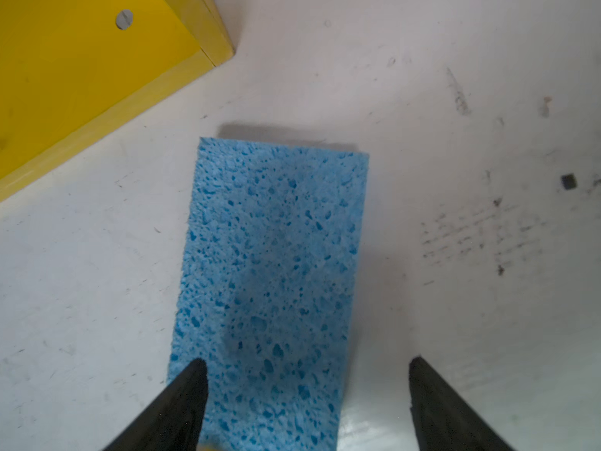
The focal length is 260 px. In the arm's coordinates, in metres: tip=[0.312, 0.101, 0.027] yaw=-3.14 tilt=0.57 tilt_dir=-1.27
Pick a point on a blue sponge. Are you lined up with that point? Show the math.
Blue sponge: at (277, 199)
Where the gripper would land: (307, 367)
Error right in the picture ≈ -0.012 m
Error up in the picture ≈ 0.060 m
Picture right, in the arm's axes = (cos(yaw), sin(yaw)) = (cos(-3.14), sin(-3.14)) = (-1.000, -0.002)
Picture up, in the arm's axes = (-sin(yaw), cos(yaw)) = (0.002, -1.000)
Move = error right · picture right + error up · picture up = -0.012 · (-1.000, -0.002) + 0.060 · (0.002, -1.000) = (0.012, -0.060) m
Target = tip + move = (0.312, 0.101) + (0.012, -0.060) = (0.324, 0.041) m
Distance to move = √(0.012² + (-0.060)²) = 0.061 m
Lined up (within 0.02 m)? 0.061 ≥ 0.02, so no
